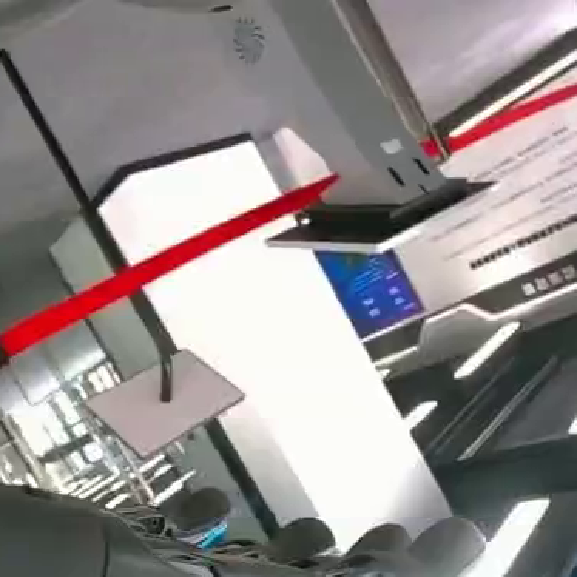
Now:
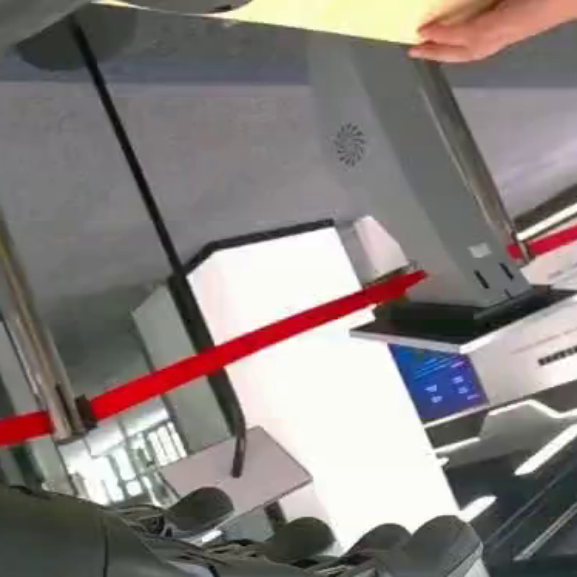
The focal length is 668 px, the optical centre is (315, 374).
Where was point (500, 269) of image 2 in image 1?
[415, 165]
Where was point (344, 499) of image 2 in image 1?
[287, 417]
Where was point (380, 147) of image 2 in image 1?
[280, 41]
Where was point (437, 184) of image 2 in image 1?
[343, 78]
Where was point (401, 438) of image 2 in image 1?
[341, 354]
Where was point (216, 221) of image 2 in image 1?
[125, 142]
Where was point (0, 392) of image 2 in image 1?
out of view
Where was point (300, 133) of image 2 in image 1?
[202, 38]
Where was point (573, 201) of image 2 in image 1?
[493, 99]
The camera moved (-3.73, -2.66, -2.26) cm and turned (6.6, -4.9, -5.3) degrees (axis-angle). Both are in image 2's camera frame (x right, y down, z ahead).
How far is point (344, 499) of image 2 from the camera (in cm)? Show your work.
Match in image 1: (287, 417)
Lens distortion: small
With the camera's turn undone = (287, 417) rotated by (-6.6, 4.9, 5.3) degrees = (337, 495)
Shift in x = 337 - 344 = -7 px, too small to triangulate
Estimated depth ≈ 347.9 cm
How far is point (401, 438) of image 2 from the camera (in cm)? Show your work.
Match in image 1: (341, 354)
Lens distortion: small
With the camera's turn undone = (341, 354) rotated by (-6.6, 4.9, 5.3) degrees = (397, 436)
Shift in x = 397 - 401 = -4 px, too small to triangulate
Estimated depth ≈ 383.5 cm
